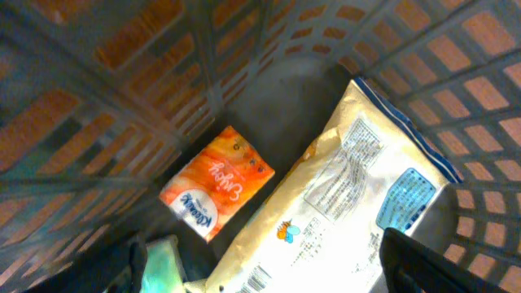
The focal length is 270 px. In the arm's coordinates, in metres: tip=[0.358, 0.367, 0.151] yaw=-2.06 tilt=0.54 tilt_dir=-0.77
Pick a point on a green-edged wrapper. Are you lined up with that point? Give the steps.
Green-edged wrapper: pixel (163, 260)
Where the gripper would land: (237, 202)
Error right in the image ≈ -0.052 m
Error up in the image ≈ -0.041 m
Image right, in the arm's axes = (cos(yaw), sin(yaw)) = (cos(-2.06), sin(-2.06)) = (-0.470, -0.883)
Image up, in the arm's axes = (-sin(yaw), cos(yaw)) = (0.883, -0.470)
Move = error right · image right + error up · image up = -0.052 · (-0.470, -0.883) + (-0.041) · (0.883, -0.470) = (-0.012, 0.065) m
Goal = tip + move = (0.358, 0.367) + (-0.012, 0.065) = (0.346, 0.432) m
Distance to move = √((-0.012)² + 0.065²) = 0.066 m
Lined up (within 0.02 m)? 0.066 ≥ 0.02, so no
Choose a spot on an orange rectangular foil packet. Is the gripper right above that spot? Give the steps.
Orange rectangular foil packet: pixel (216, 194)
Where the gripper would land: (237, 202)
Error right in the image ≈ -0.014 m
Error up in the image ≈ 0.006 m
Image right, in the arm's axes = (cos(yaw), sin(yaw)) = (cos(-2.06), sin(-2.06)) = (-0.470, -0.883)
Image up, in the arm's axes = (-sin(yaw), cos(yaw)) = (0.883, -0.470)
Move = error right · image right + error up · image up = -0.014 · (-0.470, -0.883) + 0.006 · (0.883, -0.470) = (0.012, 0.010) m
Goal = tip + move = (0.358, 0.367) + (0.012, 0.010) = (0.370, 0.377) m
Distance to move = √(0.012² + 0.010²) = 0.016 m
Lined up (within 0.02 m)? 0.016 < 0.02, so yes
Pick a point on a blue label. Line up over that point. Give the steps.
Blue label: pixel (407, 199)
Where the gripper would land: (237, 202)
Error right in the image ≈ 0.141 m
Error up in the image ≈ -0.001 m
Image right, in the arm's axes = (cos(yaw), sin(yaw)) = (cos(-2.06), sin(-2.06)) = (-0.470, -0.883)
Image up, in the arm's axes = (-sin(yaw), cos(yaw)) = (0.883, -0.470)
Move = error right · image right + error up · image up = 0.141 · (-0.470, -0.883) + (-0.001) · (0.883, -0.470) = (-0.067, -0.124) m
Goal = tip + move = (0.358, 0.367) + (-0.067, -0.124) = (0.291, 0.243) m
Distance to move = √((-0.067)² + (-0.124)²) = 0.141 m
Lined up before moving (within 0.02 m)? 0.141 ≥ 0.02, so no
